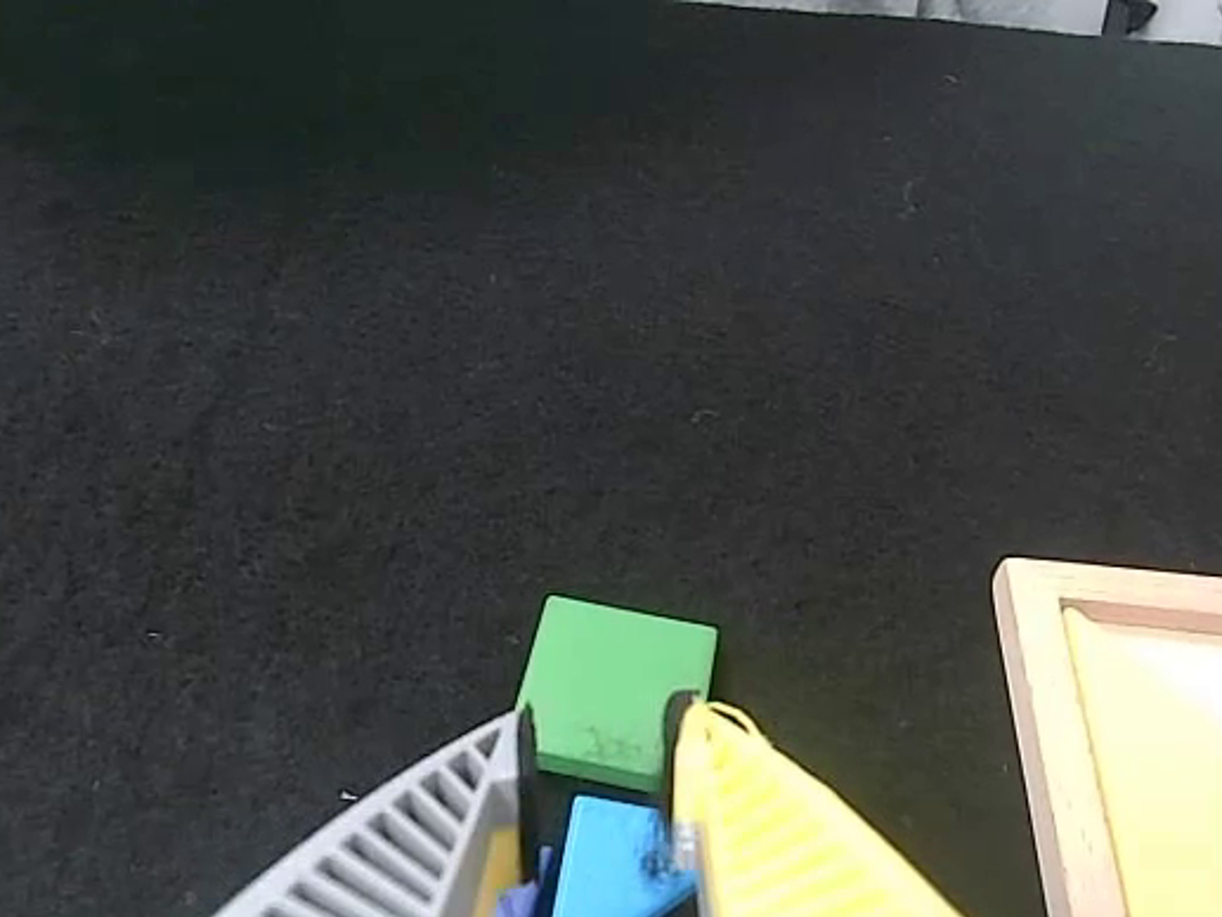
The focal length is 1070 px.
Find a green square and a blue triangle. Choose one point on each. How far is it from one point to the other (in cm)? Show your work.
Green square: pixel (615, 672), depth ≈ 20.3 cm
Blue triangle: pixel (603, 885), depth ≈ 17.9 cm
Gap in the image plane ≈ 3.3 cm
Depth gap = 20.3 − 17.9 = 2.4 cm
Straight-line distance = √(gap in the image plane² + depth gap²) = √(3.3² + 2.4²) = 4.1 cm
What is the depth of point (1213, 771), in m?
0.205
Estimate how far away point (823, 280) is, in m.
0.289
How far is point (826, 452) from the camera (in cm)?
25.2
